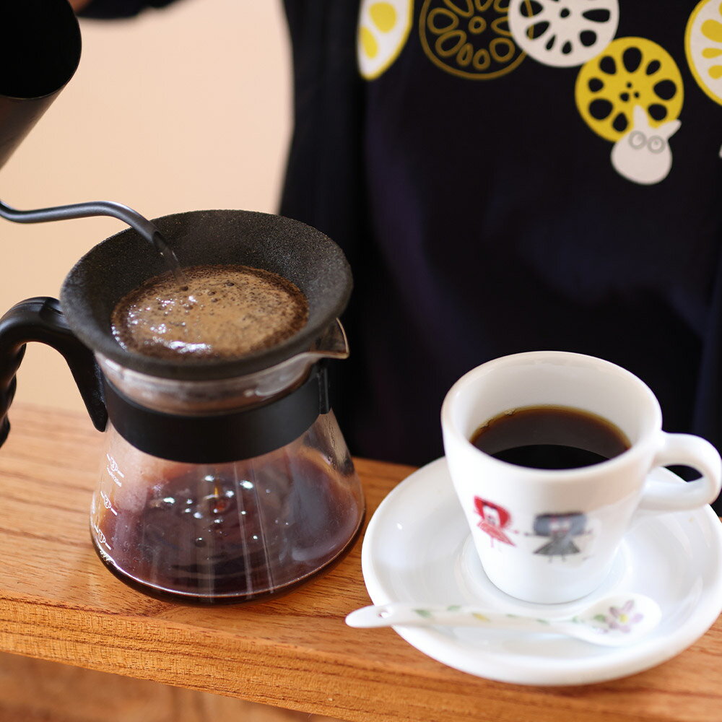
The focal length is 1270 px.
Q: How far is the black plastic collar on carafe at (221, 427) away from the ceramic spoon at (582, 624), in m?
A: That's roughly 0.166 m.
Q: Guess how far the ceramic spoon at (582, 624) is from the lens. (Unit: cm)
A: The depth is 51.4 cm.
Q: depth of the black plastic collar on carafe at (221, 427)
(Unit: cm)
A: It's roughly 50.4 cm from the lens.
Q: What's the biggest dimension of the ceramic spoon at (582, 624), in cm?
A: Approximately 12.6 cm.
